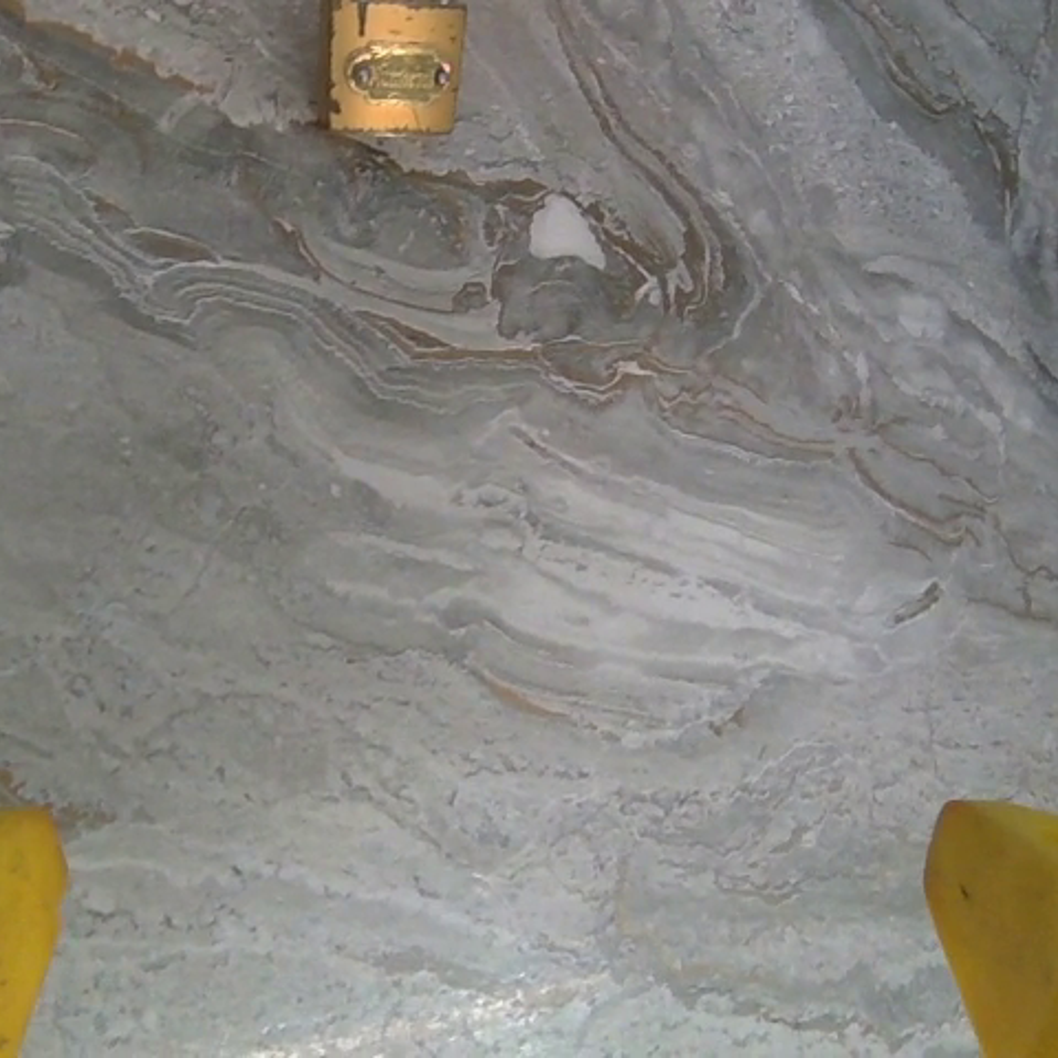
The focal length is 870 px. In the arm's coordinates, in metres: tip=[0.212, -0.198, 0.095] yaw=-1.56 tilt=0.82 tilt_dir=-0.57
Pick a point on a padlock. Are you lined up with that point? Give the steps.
Padlock: at (395, 62)
Spot straight below the gripper: (267, 788)
Offset right in the image ≈ 0.013 m
Offset up in the image ≈ 0.142 m
Image right, in the arm's axes = (cos(yaw), sin(yaw)) = (cos(-1.56), sin(-1.56)) = (0.011, -1.000)
Image up, in the arm's axes = (-sin(yaw), cos(yaw)) = (1.000, 0.011)
Move = offset right · image right + offset up · image up = 0.013 · (0.011, -1.000) + 0.142 · (1.000, 0.011) = (0.142, -0.011) m
Goal = tip + move = (0.212, -0.198) + (0.142, -0.011) = (0.354, -0.209) m
Length of the move = √(0.142² + (-0.011)²) = 0.142 m
Lined up (within 0.02 m)? 0.142 ≥ 0.02, so no
